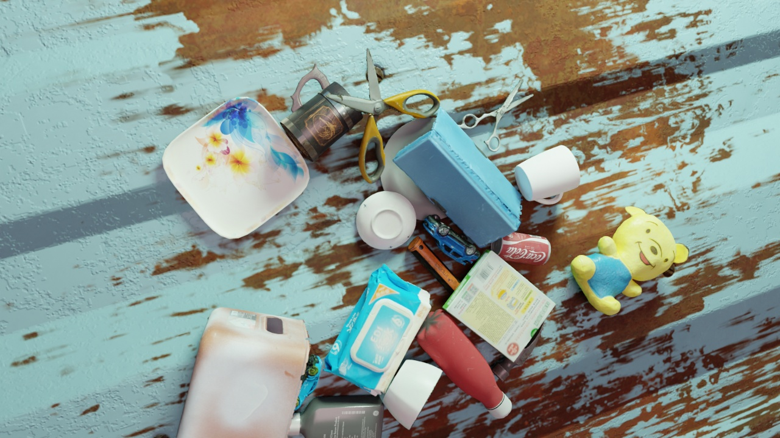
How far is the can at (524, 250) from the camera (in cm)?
101.2
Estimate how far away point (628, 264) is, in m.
1.009
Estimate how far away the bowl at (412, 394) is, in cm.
96.6
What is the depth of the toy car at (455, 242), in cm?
97.2
